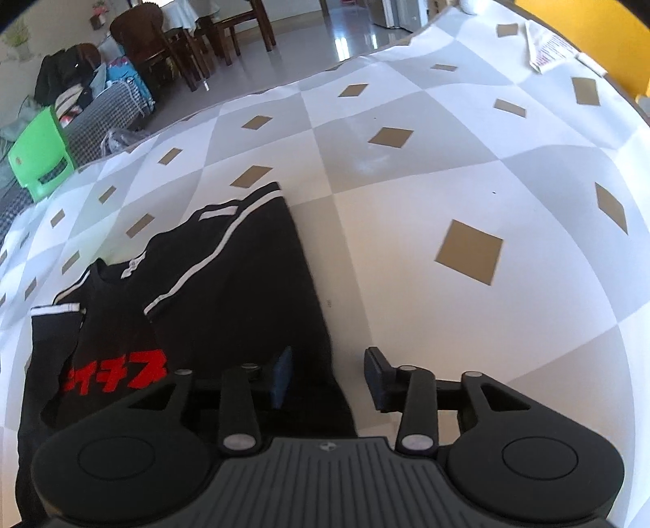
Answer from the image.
- Roughly how far is the spot at pixel 98,168 from the spot at pixel 521,379 in the actual scene? Use cm. No need to be exact.
= 88
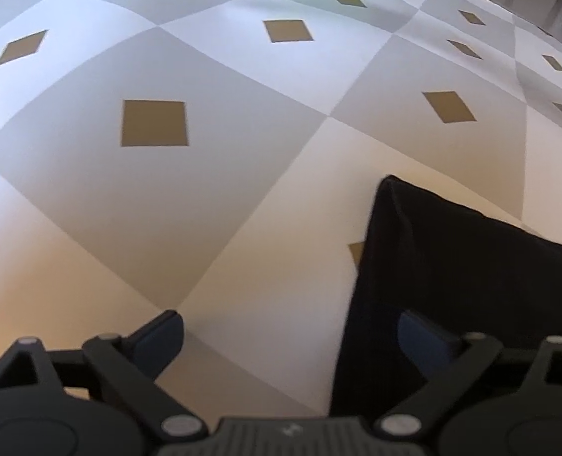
- Roughly how far is the spot at pixel 276,337 from the spot at pixel 439,104 in the actual scene? Use cm. No need to be exact.
= 26
